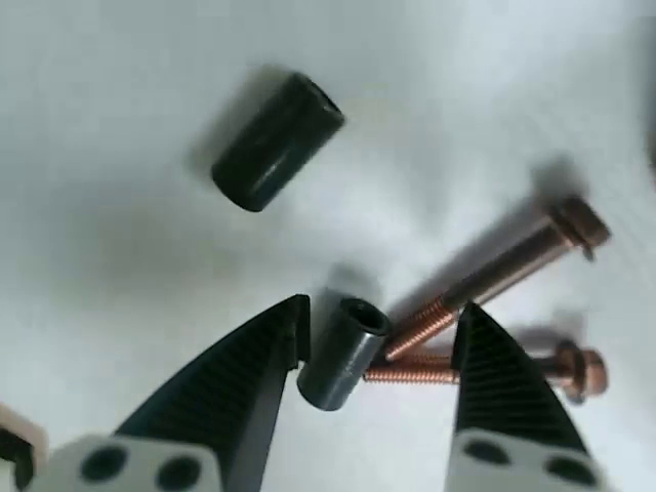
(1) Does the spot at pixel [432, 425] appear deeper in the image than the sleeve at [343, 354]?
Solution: Yes.
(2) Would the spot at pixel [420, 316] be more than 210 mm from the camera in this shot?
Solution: No.
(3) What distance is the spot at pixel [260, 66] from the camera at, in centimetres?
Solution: 11.7 cm.
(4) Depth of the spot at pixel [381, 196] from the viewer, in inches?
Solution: 5.2 in.
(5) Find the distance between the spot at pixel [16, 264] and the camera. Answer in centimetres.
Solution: 14.0 cm.
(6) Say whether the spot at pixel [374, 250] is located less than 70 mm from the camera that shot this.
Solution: No.
